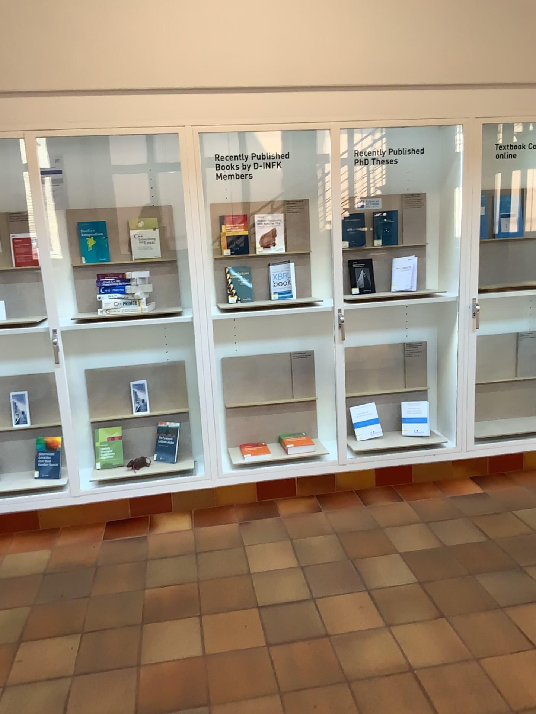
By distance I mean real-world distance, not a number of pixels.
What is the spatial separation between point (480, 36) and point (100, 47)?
2.02m

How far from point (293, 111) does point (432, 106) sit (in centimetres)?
79

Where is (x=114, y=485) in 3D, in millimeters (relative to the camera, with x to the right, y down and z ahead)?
(-893, 799, 3482)

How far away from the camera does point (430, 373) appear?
3979mm

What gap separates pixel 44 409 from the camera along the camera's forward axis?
359 centimetres

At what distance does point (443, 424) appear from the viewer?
3.95 metres

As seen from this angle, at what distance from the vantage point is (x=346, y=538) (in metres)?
3.09

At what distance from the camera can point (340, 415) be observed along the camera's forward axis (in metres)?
3.83

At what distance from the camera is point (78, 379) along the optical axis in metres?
3.41

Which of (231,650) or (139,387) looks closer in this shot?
(231,650)

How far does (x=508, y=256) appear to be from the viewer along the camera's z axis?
394cm

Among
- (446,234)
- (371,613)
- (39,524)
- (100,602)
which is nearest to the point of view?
(371,613)

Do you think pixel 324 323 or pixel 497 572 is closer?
pixel 497 572

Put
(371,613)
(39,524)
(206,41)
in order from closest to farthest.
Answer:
(371,613)
(206,41)
(39,524)

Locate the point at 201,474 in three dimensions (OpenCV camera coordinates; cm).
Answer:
(-40, 75, 357)

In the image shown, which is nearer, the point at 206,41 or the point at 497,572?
the point at 497,572

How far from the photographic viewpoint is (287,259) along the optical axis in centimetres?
368

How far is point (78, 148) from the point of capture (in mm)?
3400

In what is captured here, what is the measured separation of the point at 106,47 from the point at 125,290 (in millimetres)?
1289

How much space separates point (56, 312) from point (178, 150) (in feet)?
3.90

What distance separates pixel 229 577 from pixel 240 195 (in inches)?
85.0

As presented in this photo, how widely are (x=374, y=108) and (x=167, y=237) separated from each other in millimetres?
1362

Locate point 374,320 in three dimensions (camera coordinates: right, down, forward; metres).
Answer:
(0.70, -0.19, 3.88)
